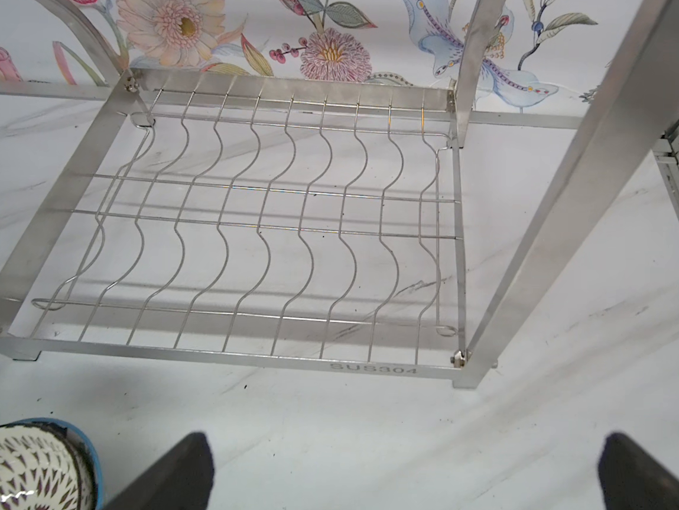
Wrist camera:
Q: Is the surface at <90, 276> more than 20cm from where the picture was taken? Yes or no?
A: Yes.
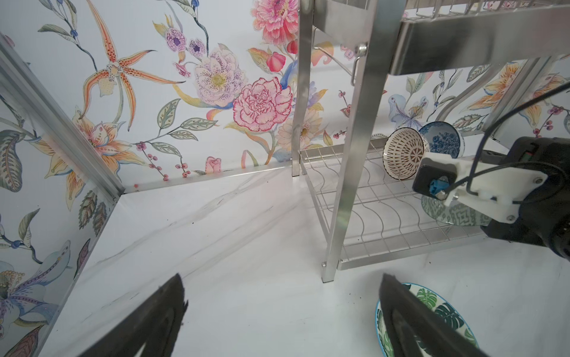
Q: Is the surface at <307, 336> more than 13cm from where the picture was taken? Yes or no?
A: Yes.
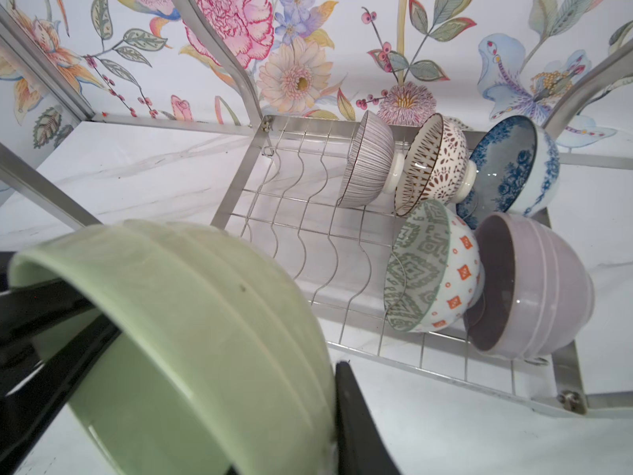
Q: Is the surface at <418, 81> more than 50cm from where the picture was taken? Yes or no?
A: No.
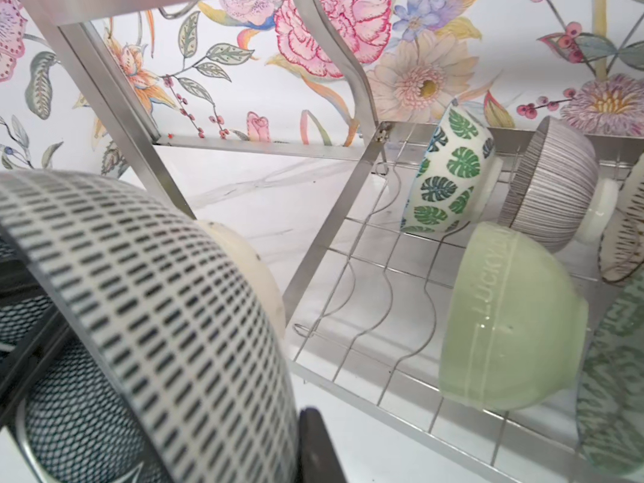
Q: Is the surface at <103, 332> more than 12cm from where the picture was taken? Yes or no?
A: No.
